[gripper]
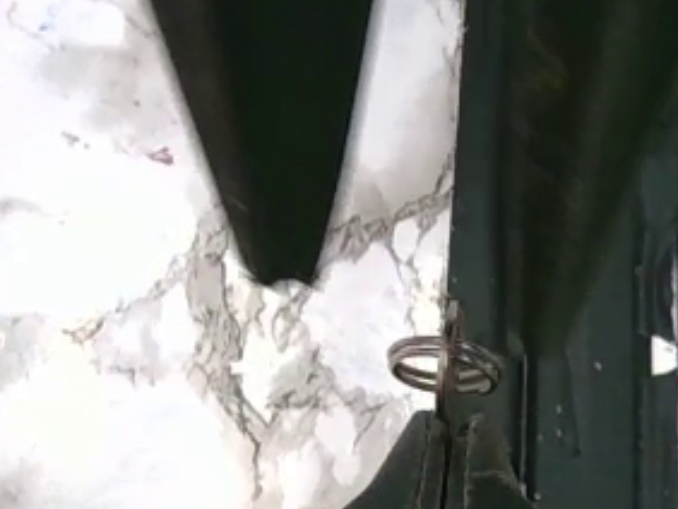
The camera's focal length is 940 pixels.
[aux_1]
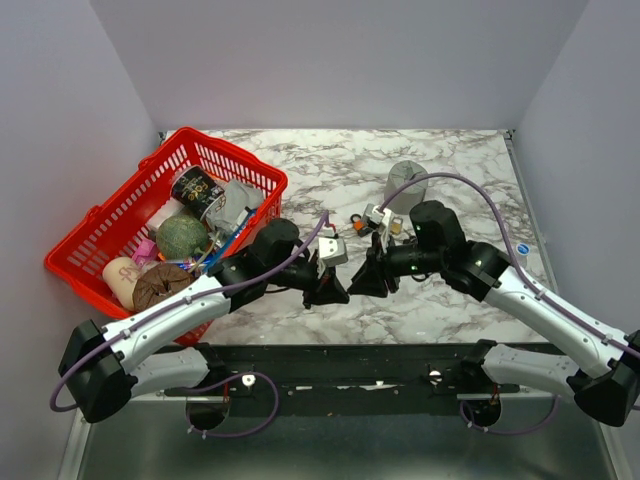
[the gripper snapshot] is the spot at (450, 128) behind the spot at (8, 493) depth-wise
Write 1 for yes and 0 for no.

1

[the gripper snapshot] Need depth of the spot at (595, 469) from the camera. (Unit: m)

0.338 metres

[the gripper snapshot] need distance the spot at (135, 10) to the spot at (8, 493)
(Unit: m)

0.182 metres

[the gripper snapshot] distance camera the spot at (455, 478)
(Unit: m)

0.112 metres

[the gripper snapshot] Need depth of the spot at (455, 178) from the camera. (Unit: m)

0.372 metres

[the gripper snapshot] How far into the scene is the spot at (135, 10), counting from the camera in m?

0.377 metres

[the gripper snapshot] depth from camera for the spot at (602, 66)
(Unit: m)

0.071 metres

